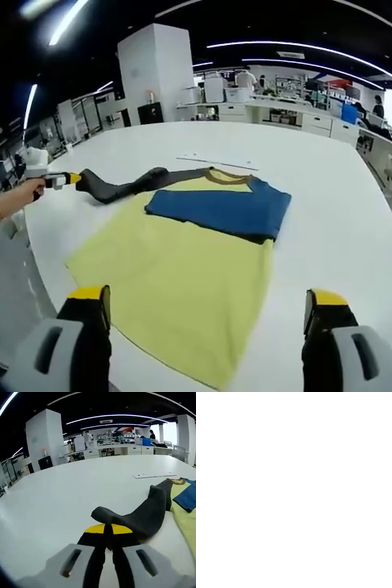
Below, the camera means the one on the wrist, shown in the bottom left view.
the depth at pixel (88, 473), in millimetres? Roughly 545 millimetres.
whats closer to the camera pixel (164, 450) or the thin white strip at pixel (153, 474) The thin white strip at pixel (153, 474).
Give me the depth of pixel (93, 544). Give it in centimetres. Roughly 6.7 centimetres.
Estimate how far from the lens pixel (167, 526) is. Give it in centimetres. Roughly 15.1 centimetres.
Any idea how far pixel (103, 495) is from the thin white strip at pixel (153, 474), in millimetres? Roughly 304 millimetres.
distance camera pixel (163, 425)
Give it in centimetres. Roughly 336.6 centimetres.
